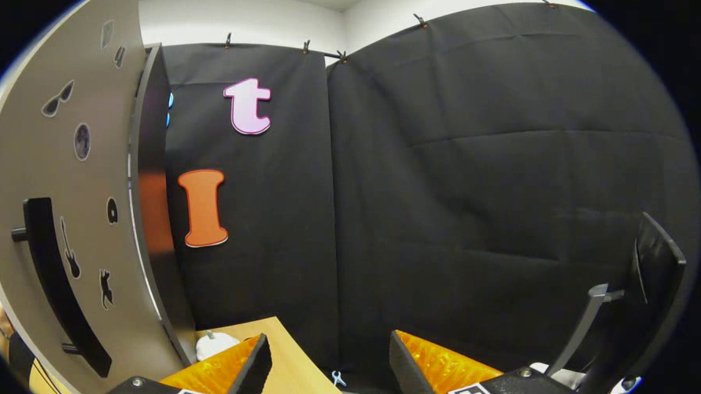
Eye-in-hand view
<question>Given the point at (193, 209) and the point at (484, 341), return the one farther from the camera.</question>
<answer>point at (193, 209)</answer>
<question>What is the depth value of the point at (125, 274) in m? Number only.</question>
<answer>0.099</answer>
<question>Checking: how far is the point at (494, 104) from my camera right now in m? Number only.</question>
<answer>0.255</answer>
<question>the camera and the point at (325, 239) less than 0.8 m apart? Answer yes or no.</question>
<answer>Yes</answer>
